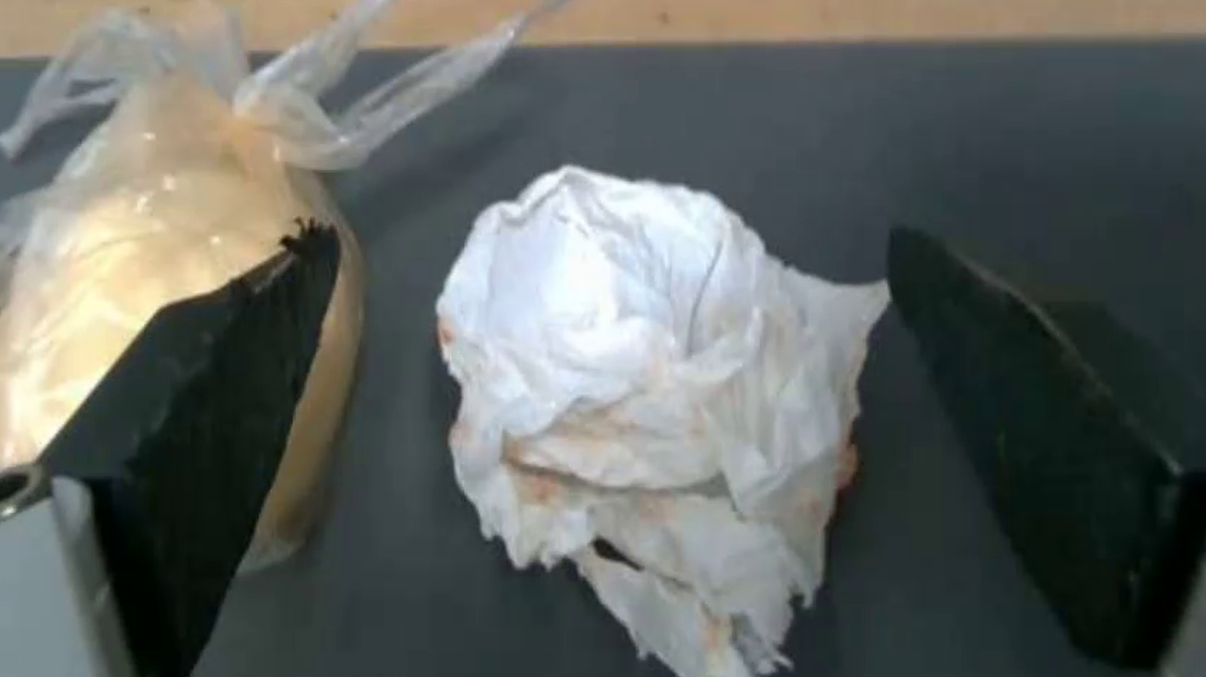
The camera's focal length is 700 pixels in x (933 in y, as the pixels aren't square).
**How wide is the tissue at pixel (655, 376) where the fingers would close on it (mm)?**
Approximately 80 mm.

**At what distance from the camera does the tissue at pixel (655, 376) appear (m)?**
Approximately 0.132 m.

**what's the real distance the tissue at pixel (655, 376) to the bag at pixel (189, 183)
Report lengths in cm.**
Approximately 10.0 cm.

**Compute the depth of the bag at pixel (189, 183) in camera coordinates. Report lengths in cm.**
Approximately 14.4 cm.

